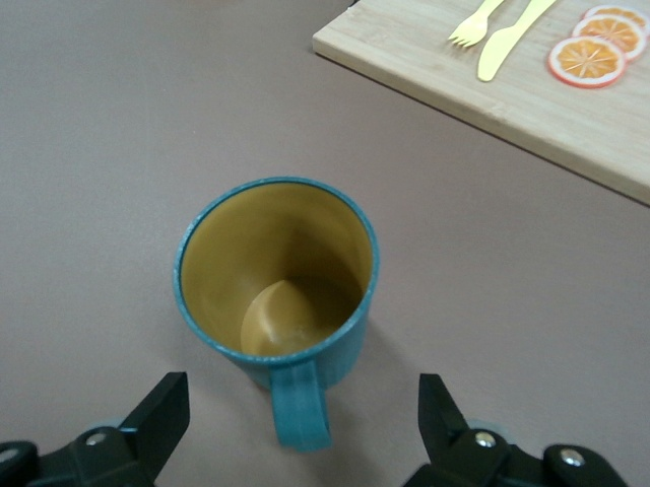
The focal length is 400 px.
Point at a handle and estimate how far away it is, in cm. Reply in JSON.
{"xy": [297, 391], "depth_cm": 14.1}
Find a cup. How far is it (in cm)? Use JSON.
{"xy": [276, 268], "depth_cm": 24.0}
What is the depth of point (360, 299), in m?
0.24
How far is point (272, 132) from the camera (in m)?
0.33
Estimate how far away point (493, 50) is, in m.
0.34
